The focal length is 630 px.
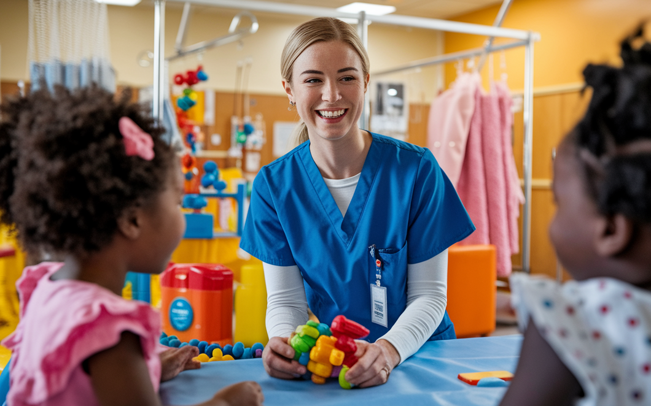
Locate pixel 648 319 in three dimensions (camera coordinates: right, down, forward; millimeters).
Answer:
(300, 108, 572)

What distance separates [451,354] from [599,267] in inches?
23.6

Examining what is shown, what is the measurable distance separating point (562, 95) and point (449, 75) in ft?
5.41

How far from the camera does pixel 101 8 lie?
104 inches

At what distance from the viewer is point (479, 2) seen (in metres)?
5.97

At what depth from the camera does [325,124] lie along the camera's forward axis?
1.42 metres

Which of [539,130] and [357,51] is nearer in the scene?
[357,51]

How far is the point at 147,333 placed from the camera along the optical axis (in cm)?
74

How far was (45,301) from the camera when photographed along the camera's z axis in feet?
2.57

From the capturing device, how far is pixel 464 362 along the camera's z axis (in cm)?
112

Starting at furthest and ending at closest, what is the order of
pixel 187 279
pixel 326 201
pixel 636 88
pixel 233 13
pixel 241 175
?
1. pixel 233 13
2. pixel 241 175
3. pixel 187 279
4. pixel 326 201
5. pixel 636 88

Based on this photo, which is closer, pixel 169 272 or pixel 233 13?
pixel 169 272

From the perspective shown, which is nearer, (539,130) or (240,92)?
(539,130)

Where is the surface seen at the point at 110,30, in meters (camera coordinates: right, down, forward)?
(-2.11, -1.69, 6.20)

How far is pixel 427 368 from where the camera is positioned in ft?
3.55

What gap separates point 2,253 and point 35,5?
5.68 ft

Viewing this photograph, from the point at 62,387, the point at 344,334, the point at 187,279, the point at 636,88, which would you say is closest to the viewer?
the point at 636,88

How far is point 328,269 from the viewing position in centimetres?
138

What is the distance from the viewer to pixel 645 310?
57cm

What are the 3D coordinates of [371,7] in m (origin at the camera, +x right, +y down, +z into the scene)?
(0.46, -1.94, 6.16)

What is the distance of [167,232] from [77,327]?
0.63 feet

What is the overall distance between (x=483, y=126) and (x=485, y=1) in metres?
2.75

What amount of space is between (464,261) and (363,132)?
5.92 feet
